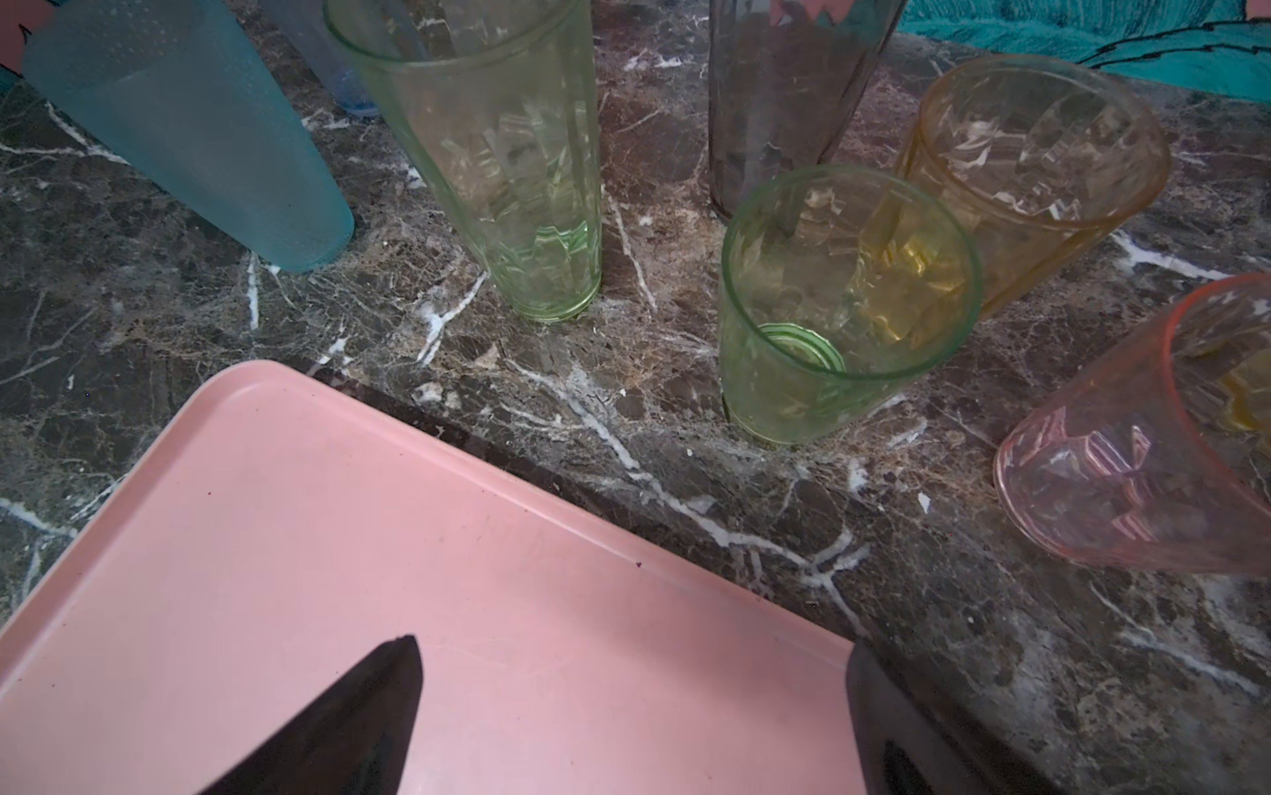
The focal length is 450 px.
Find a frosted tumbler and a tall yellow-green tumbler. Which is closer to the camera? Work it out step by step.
Frosted tumbler: pixel (192, 130), depth: about 19.7 cm
Tall yellow-green tumbler: pixel (502, 158), depth: about 15.8 cm
Depths: 15.8 < 19.7
Answer: tall yellow-green tumbler
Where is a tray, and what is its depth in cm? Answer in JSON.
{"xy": [412, 515], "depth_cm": 21.8}
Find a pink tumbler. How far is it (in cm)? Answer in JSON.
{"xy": [1134, 448], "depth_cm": 13.9}
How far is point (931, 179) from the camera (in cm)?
16.7
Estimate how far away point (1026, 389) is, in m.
0.225
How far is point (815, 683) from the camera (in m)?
0.182
